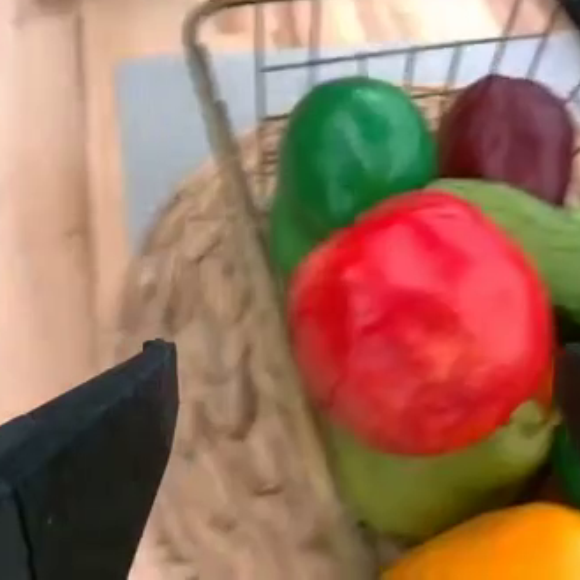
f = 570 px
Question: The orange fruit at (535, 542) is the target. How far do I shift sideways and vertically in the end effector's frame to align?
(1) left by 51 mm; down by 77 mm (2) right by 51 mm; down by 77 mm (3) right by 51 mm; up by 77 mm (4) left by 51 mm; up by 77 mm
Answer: (2)

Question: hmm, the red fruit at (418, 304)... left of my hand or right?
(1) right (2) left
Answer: (1)

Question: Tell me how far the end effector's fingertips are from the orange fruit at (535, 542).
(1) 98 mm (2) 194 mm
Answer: (1)

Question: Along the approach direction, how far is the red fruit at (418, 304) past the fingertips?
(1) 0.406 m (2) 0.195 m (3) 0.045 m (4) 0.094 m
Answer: (3)

